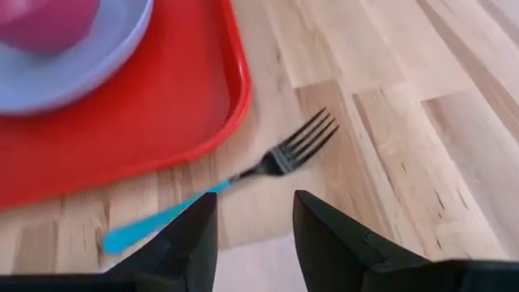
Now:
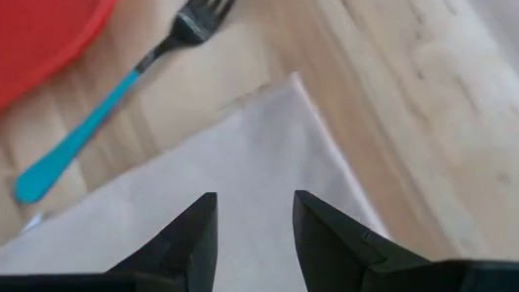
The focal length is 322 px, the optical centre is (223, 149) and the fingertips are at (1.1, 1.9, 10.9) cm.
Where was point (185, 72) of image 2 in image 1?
[263, 194]
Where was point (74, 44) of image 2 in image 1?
[187, 153]
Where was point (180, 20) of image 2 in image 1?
[270, 155]
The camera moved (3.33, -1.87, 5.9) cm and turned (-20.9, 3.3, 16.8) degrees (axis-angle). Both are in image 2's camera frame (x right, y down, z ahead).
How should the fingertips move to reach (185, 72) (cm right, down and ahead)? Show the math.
In image 1: (263, 194)
Lens distortion: small
With the camera's turn undone = (263, 194) rotated by (20.9, -3.3, -16.8) degrees = (239, 66)
Disparity in x = 239 - 185 = 54 px
Pixels from centre = 239 - 223 = 16 px
Depth = (focal length × move right - pixels from centre × move ahead) / disparity = (322 × 3.33 - 16 × 5.9) / 54 = (1072.26 - 94.4) / 54 = 977.86 / 54 = 18.1 cm
Right of the camera = (x - centre x) × depth / focal length = (185 - 223) × 18.1 / 322 = -2.1 cm
Down from the camera = (y - centre y) × depth / focal length = (72 - 149) × 18.1 / 322 = -4.3 cm
Offset = (right, down, depth) - fingertips = (-2.1, -4.3, 18.1) - (1.1, 1.9, 10.9) = (-3.2, -6.2, 7.2) cm
Between the fingers? no
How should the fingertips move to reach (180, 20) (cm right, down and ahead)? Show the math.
In image 1: (270, 155)
Lens distortion: small
With the camera's turn undone = (270, 155) rotated by (20.9, -3.3, -16.8) degrees = (236, 23)
Disparity in x = 236 - 180 = 56 px
Pixels from centre = 236 - 223 = 13 px
Depth = (focal length × move right - pixels from centre × move ahead) / disparity = (322 × 3.33 - 13 × 5.9) / 56 = (1072.26 - 76.7) / 56 = 995.56 / 56 = 17.8 cm
Right of the camera = (x - centre x) × depth / focal length = (180 - 223) × 17.8 / 322 = -2.4 cm
Down from the camera = (y - centre y) × depth / focal length = (20 - 149) × 17.8 / 322 = -7.1 cm
Offset = (right, down, depth) - fingertips = (-2.4, -7.1, 17.8) - (1.1, 1.9, 10.9) = (-3.5, -9.0, 6.9) cm
Between the fingers? no
